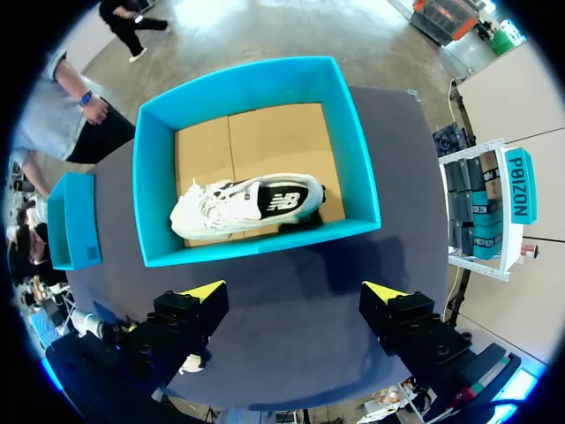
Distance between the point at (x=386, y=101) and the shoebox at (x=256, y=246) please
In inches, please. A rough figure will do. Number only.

18

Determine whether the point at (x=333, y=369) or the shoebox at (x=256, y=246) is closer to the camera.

shoebox at (x=256, y=246)

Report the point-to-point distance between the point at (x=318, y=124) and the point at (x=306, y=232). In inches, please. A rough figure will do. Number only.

10

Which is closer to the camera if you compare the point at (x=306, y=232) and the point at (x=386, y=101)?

point at (x=306, y=232)

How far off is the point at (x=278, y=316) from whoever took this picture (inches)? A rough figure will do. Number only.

15

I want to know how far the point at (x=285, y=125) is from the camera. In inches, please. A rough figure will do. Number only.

14

